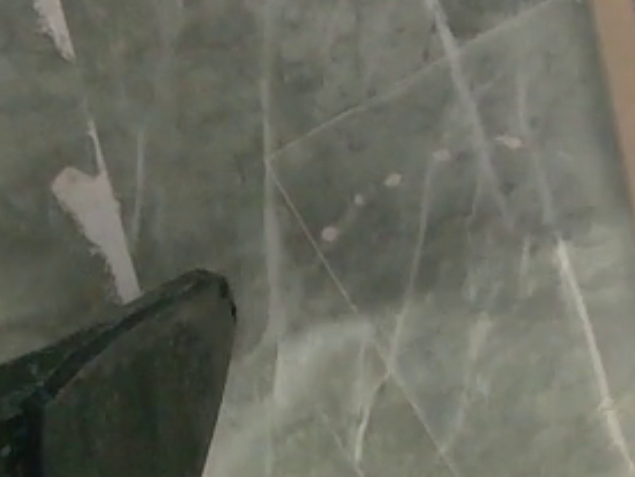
[request] For this image, determine the depth of point (546, 108).
Options: 84 mm | 162 mm
[reply] 162 mm
[request] Say the depth of point (576, 452).
Options: 183 mm | 359 mm
[reply] 183 mm
[request] how far is point (576, 452) from point (14, 237) in real life
Options: 54 mm | 202 mm | 104 mm | 28 mm
[reply] 104 mm
[request] Find the real distance, not the image one, between point (613, 352) and point (173, 83).
Options: 91 mm | 167 mm
[reply] 91 mm
[request] Is point (14, 237) more in the foreground than point (613, 352)?
Options: Yes | No
[reply] Yes
